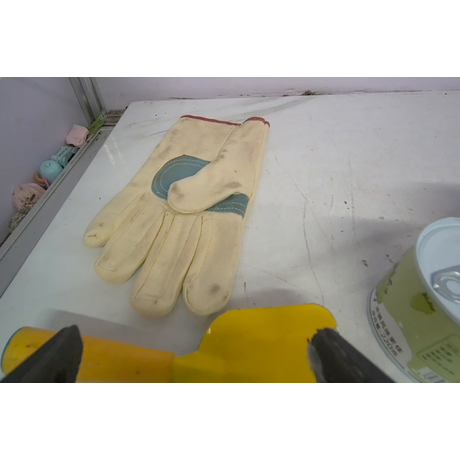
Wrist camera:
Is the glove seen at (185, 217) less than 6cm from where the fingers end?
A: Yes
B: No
B

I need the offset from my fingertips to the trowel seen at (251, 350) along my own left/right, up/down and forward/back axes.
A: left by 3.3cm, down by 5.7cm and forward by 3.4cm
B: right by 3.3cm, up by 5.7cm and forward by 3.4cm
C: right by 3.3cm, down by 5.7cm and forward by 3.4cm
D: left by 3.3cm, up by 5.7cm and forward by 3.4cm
C

